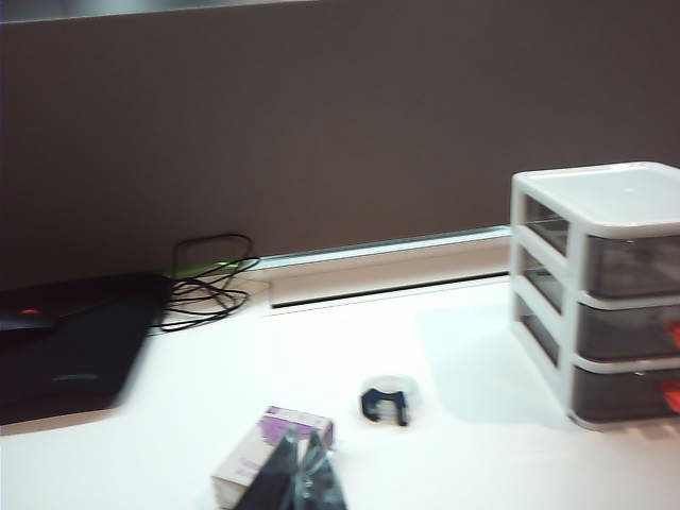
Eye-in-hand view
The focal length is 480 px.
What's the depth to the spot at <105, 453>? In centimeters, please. That's 38.5 cm.
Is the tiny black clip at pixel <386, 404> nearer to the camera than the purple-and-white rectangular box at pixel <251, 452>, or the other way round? The closer one is the purple-and-white rectangular box.
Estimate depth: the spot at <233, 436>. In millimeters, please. The depth is 389 mm.
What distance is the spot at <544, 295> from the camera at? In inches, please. The spot at <544, 295> sits about 16.3 in away.
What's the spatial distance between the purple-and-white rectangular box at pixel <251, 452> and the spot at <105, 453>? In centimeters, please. My estimate is 14.0 cm.
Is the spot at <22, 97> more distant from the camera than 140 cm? no
